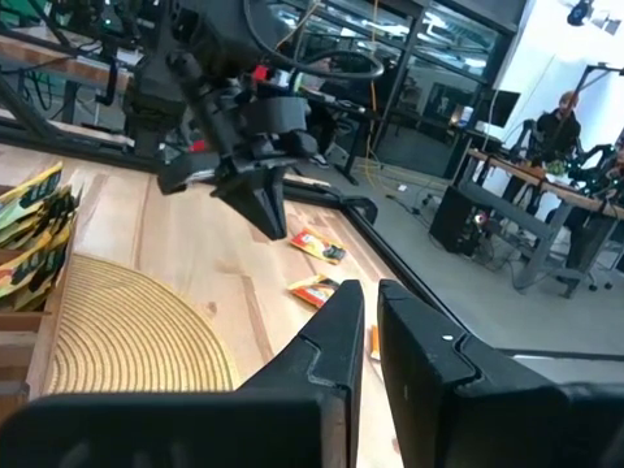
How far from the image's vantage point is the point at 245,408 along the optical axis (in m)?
0.04

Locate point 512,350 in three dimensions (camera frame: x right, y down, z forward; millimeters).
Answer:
(1136, 658, 2322)

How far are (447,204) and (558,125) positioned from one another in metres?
1.06

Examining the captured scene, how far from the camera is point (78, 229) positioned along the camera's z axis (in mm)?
478

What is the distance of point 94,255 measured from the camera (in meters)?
0.44

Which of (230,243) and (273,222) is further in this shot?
(230,243)

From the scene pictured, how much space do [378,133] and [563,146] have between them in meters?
1.91

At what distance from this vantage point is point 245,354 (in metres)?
0.37

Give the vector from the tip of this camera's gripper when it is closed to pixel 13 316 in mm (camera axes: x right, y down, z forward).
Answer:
(-197, 32, 156)

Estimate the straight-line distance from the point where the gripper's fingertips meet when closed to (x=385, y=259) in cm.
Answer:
56.1

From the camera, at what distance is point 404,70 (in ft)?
14.65

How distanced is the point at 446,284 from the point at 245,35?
279.0cm

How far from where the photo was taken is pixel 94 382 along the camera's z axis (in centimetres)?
29.4

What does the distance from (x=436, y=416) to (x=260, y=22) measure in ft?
1.22

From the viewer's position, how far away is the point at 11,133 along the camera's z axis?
64.1cm

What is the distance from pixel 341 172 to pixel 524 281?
2231mm

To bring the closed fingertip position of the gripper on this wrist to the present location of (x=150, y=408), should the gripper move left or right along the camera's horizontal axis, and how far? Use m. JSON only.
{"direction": "left", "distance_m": 0.030}

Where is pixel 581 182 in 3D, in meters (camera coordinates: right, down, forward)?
(2.099, -0.399, 3.152)

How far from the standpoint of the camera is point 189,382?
0.32 m

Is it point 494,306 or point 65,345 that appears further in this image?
point 494,306

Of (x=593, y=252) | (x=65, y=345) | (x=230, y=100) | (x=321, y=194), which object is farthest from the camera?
(x=593, y=252)

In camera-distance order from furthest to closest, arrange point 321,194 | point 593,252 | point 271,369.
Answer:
point 593,252, point 321,194, point 271,369

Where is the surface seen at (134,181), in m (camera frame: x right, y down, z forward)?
(-0.268, -0.080, 0.657)

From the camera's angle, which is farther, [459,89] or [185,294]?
[459,89]

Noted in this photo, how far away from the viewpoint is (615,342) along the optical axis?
2892mm

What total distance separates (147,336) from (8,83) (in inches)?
19.34

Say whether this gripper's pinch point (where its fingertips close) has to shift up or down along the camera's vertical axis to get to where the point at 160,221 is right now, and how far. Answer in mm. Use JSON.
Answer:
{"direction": "up", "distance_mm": 34}
